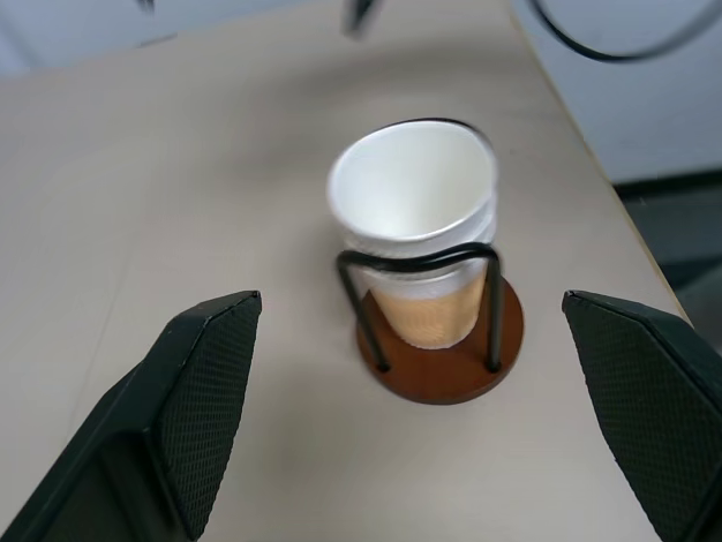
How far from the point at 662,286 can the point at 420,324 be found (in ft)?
0.528

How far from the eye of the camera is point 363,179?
22.0 centimetres

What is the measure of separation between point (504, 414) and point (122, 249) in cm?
33.5

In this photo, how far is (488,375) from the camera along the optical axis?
0.256m

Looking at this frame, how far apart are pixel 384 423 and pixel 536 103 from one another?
315 millimetres

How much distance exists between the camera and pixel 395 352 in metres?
0.276

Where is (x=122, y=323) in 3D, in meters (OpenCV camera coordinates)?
(-0.181, 0.040, 0.344)

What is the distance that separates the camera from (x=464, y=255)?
0.585ft

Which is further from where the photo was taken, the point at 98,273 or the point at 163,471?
the point at 98,273

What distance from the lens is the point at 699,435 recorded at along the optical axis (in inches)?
2.40

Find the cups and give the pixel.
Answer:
(415, 224)

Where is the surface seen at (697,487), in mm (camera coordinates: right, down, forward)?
(46, 30, 62)

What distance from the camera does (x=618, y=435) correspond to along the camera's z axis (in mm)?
81

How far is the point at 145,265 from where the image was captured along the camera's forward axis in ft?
1.235

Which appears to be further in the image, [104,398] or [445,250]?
[445,250]

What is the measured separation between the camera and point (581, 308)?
0.096 meters

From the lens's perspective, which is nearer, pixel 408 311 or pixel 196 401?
pixel 196 401

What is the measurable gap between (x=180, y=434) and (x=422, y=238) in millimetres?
126
